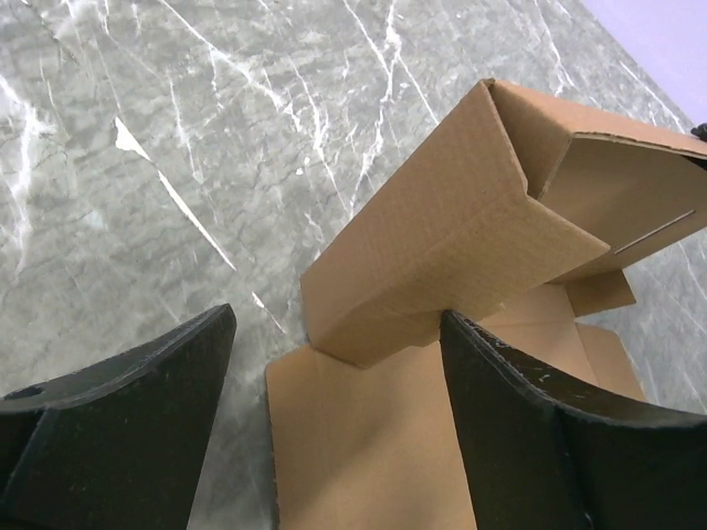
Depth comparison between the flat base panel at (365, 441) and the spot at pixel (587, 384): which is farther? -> The flat base panel at (365, 441) is farther.
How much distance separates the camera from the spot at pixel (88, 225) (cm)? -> Around 19.2cm.
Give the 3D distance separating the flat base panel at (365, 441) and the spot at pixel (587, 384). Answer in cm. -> approx 13.3cm
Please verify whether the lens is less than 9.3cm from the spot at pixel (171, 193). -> nope
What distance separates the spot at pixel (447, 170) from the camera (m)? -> 0.126m.
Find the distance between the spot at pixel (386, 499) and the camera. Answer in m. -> Depth: 0.192m.
